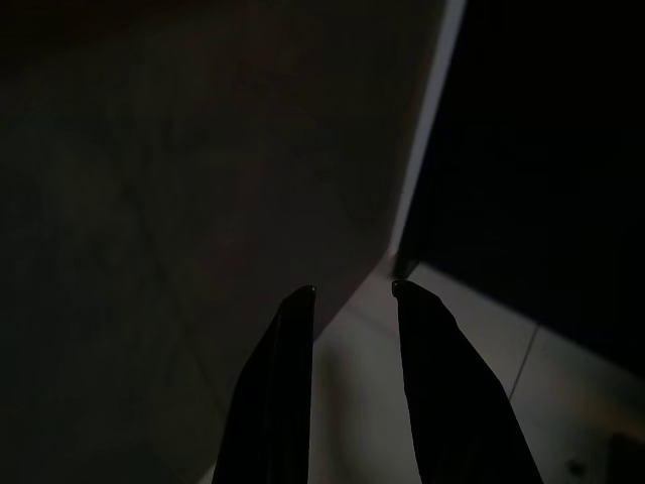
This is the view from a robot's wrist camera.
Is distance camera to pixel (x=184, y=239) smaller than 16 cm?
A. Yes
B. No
B
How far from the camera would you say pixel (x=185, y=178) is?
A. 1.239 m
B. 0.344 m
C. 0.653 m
B
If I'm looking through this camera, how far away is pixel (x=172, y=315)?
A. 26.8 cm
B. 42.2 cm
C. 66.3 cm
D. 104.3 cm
B
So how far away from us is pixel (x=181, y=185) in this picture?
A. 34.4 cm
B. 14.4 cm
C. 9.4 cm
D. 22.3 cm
A
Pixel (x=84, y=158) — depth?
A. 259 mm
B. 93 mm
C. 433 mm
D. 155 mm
A
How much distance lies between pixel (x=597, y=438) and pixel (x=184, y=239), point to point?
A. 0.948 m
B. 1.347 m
A
